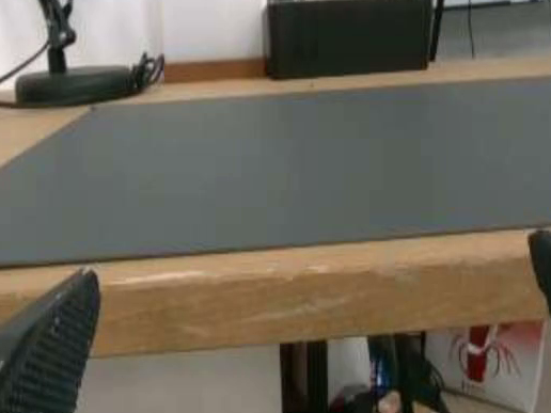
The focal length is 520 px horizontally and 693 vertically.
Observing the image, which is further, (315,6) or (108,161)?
(315,6)

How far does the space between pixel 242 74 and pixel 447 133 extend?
50.4 centimetres

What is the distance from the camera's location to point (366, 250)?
0.206 meters

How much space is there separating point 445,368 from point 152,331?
139.7 cm

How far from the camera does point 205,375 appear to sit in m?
0.927

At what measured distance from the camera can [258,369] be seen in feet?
3.052

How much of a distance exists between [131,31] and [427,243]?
704mm

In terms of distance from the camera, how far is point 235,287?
192 millimetres

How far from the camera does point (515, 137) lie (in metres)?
0.348

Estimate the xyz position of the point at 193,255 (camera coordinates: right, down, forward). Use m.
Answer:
(-0.032, 0.015, 0.206)

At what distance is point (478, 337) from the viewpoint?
142.4cm

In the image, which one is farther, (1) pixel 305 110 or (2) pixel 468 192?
(1) pixel 305 110

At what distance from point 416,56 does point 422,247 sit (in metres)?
0.581

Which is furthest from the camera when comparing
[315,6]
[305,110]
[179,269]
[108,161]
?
[315,6]

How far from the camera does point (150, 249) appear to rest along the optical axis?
0.212 m

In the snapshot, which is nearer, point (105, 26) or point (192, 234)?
point (192, 234)

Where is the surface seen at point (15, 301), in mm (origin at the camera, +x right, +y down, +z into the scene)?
(-94, 26, 189)

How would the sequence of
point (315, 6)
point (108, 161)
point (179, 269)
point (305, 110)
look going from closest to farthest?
point (179, 269) → point (108, 161) → point (305, 110) → point (315, 6)

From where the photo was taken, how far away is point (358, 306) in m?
0.199

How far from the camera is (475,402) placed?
143.0cm

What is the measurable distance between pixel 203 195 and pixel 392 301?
0.111 m

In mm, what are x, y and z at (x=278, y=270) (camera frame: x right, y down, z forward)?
(1, 18, 194)

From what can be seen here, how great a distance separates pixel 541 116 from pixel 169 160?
0.283 m
